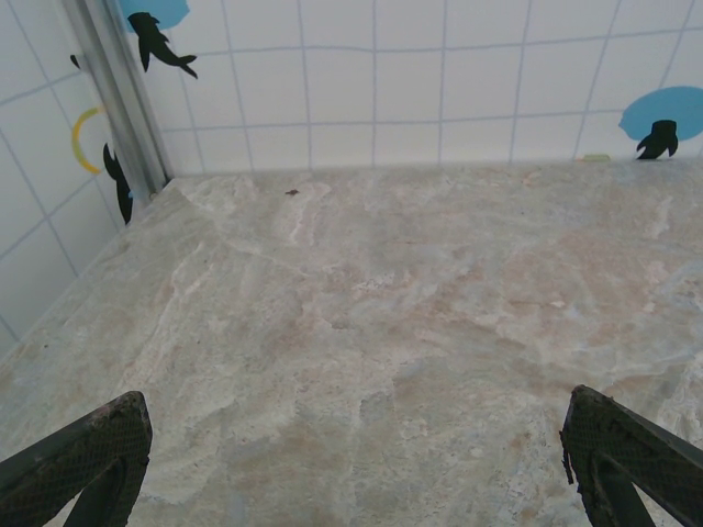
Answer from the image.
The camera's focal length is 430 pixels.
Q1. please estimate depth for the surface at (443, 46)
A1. 16.7 inches

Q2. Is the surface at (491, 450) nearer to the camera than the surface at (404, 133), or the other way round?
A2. The surface at (491, 450)

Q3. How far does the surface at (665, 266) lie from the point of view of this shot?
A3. 11.7 inches

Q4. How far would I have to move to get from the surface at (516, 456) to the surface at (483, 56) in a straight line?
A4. 14.9 inches

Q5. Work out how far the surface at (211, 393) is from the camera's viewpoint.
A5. 9.5 inches

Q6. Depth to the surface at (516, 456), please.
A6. 7.8 inches

